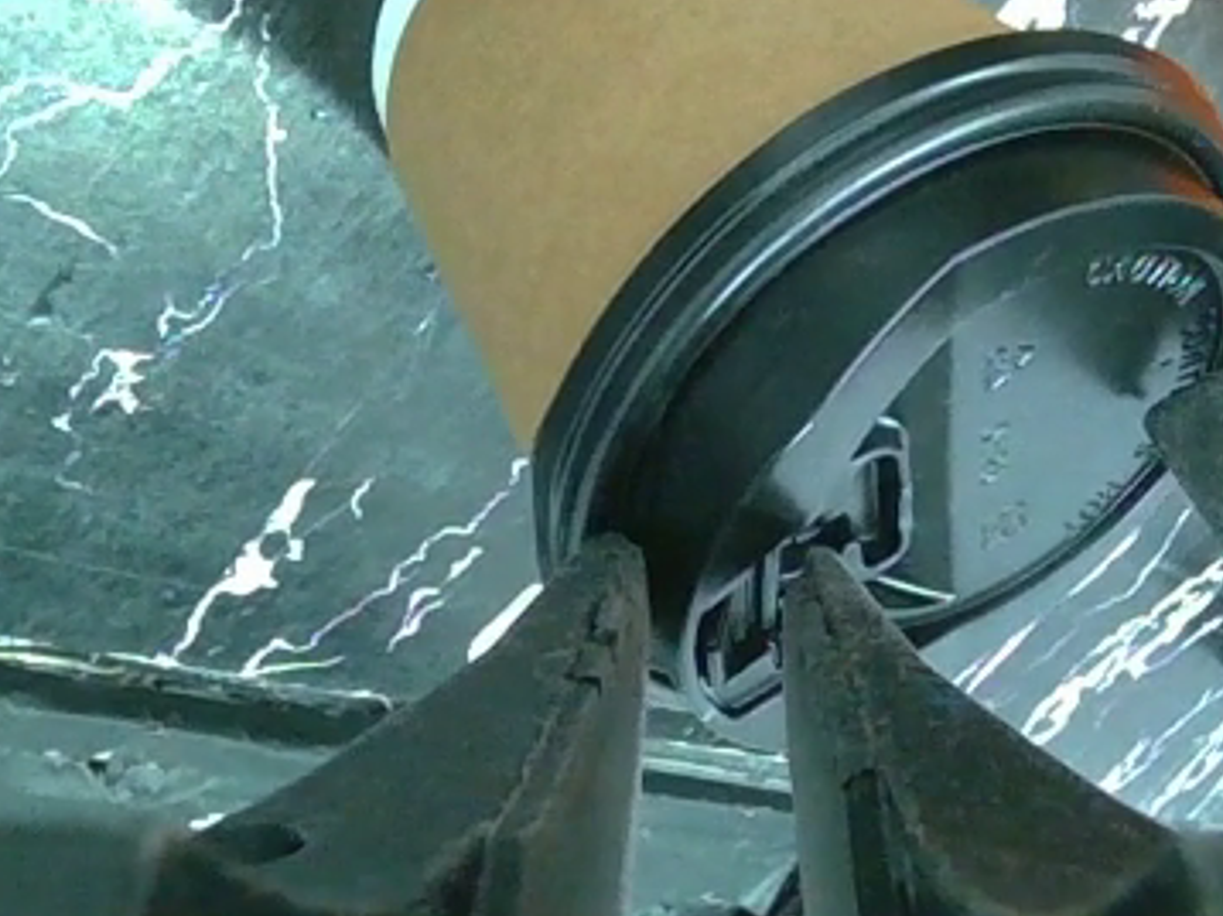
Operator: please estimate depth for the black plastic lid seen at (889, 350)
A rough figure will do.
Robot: 13 cm
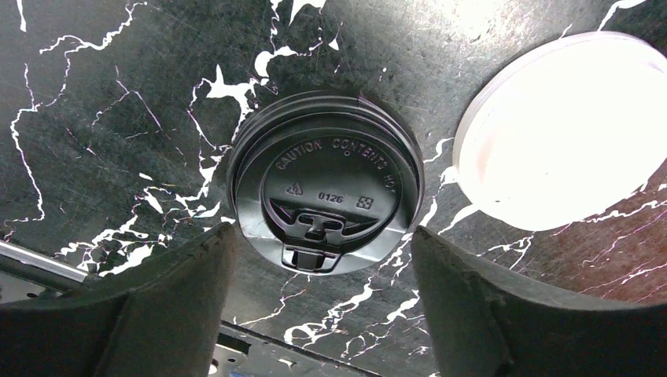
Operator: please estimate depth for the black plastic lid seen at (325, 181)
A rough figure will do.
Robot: 14 cm
